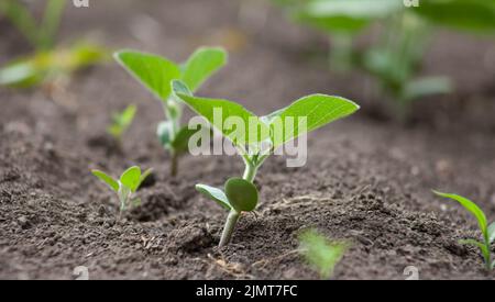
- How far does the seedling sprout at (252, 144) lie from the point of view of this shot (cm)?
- The camera is 40 cm from the seedling sprout at (252, 144).
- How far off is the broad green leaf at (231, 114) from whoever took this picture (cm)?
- About 39 cm from the camera.
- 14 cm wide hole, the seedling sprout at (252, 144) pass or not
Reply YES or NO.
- YES
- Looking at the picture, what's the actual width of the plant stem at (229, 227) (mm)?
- About 5 mm, judging by the image.
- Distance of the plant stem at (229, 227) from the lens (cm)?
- 41 cm.
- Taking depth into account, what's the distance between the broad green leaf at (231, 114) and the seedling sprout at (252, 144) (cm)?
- About 2 cm.
